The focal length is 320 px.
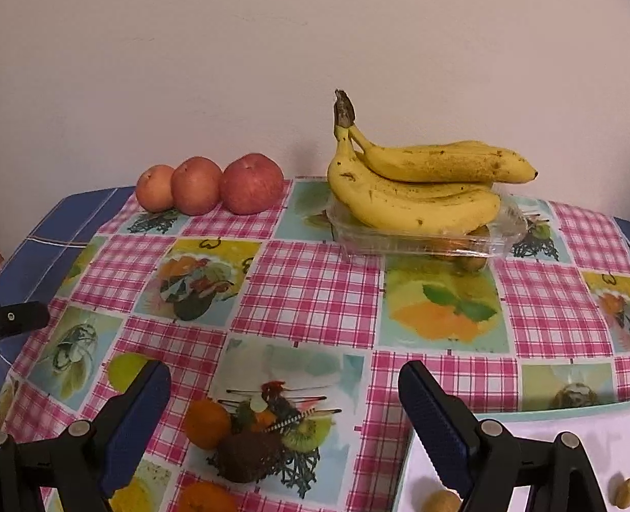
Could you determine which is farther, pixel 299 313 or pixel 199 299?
pixel 199 299

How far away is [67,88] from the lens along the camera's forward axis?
375 millimetres

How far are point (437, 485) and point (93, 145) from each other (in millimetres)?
682

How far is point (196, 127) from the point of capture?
0.409m

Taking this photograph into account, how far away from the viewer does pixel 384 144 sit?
0.374 meters

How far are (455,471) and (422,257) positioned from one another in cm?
25.0

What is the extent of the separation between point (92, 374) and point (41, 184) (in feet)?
2.007

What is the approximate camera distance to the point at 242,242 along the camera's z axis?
34.1 centimetres

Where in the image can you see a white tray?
(590, 439)

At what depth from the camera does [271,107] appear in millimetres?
374

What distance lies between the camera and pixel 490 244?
23.8 cm

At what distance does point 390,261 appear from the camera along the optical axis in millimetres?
301

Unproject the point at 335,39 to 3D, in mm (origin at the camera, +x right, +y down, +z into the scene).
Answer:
(31, -250, 299)

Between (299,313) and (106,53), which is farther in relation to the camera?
(106,53)

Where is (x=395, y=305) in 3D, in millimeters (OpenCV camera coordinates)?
(69, 41, 259)

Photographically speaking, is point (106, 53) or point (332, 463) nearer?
point (332, 463)

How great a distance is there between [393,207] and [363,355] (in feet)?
0.395

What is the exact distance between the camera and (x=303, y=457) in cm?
18.3
